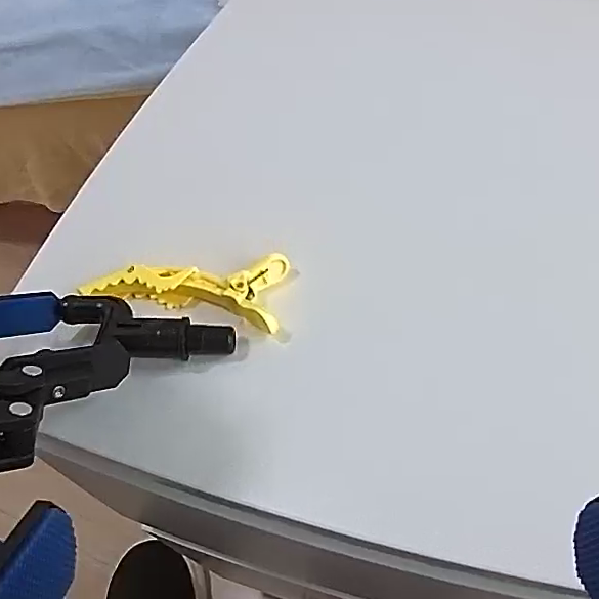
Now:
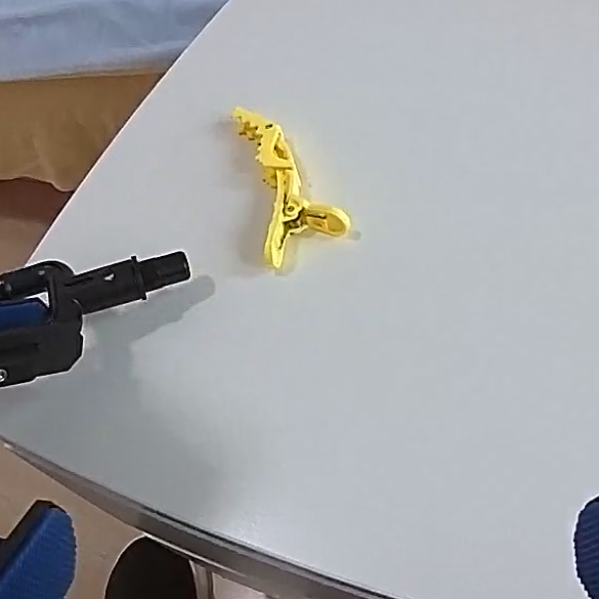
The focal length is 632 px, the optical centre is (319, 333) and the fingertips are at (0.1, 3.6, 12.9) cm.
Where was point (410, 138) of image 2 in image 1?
[378, 153]
